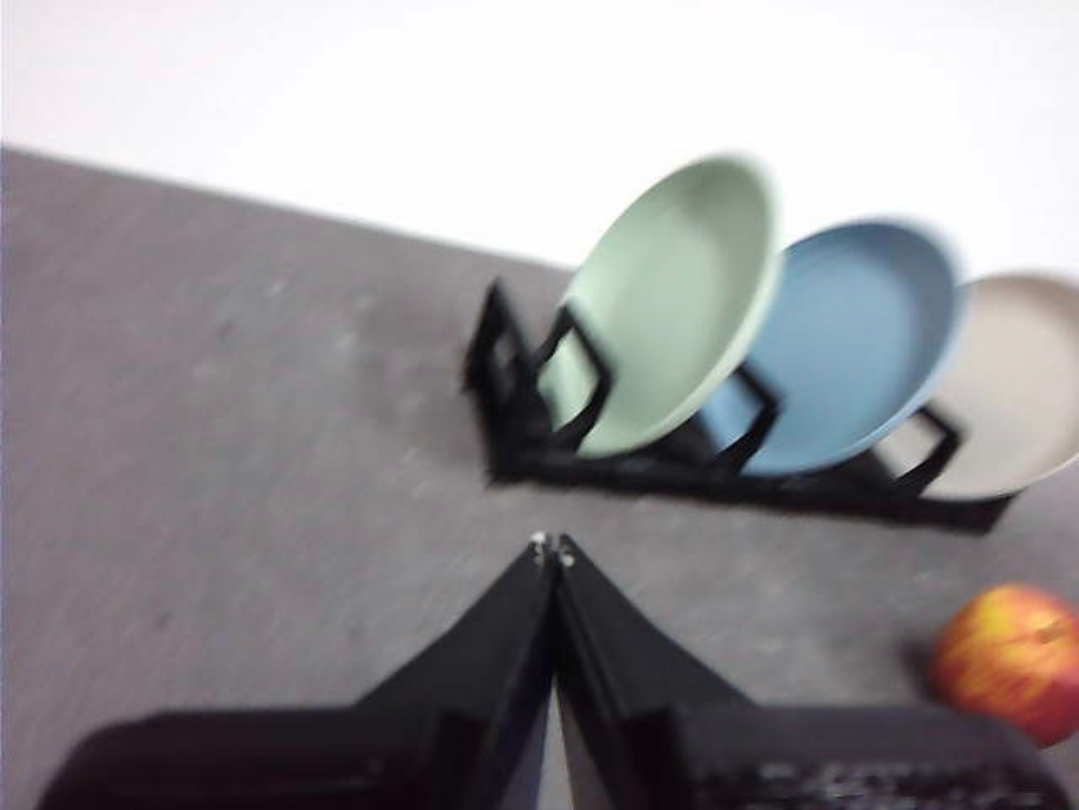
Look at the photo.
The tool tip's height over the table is one hundred sixty millimetres.
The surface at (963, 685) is nineteen millimetres above the table.
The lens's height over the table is two hundred forty-two millimetres.
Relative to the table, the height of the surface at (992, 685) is thirty-one millimetres.
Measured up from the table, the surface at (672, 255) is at one hundred twenty-three millimetres.
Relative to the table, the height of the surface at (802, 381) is seventy-two millimetres.
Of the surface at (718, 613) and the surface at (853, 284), the surface at (718, 613) is lower.
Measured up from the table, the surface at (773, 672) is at zero millimetres.
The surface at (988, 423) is seventy-three millimetres above the table.
